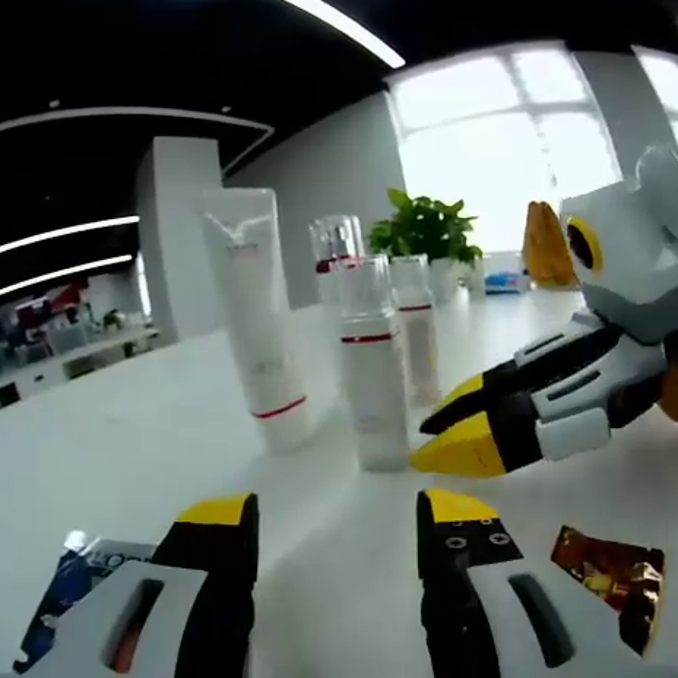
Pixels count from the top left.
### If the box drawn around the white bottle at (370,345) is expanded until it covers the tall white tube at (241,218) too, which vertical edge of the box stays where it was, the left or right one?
right

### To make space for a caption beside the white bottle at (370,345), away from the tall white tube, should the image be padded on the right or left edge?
right

